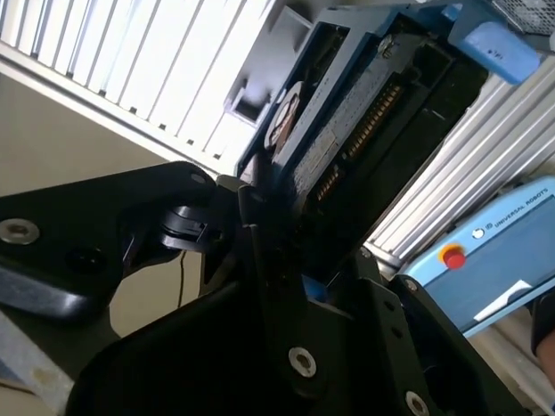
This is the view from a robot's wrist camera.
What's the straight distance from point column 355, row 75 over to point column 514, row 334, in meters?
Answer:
Approximately 1.217 meters.
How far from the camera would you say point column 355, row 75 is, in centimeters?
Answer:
Point column 355, row 75 sits about 12.0 centimeters away.
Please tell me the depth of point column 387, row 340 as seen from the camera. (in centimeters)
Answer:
Around 8.2 centimeters.
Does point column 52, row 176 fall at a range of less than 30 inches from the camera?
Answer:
Yes
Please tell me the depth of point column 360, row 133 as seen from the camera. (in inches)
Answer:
Roughly 4.1 inches.
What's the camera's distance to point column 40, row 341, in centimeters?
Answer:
The camera is 6.0 centimeters from point column 40, row 341.
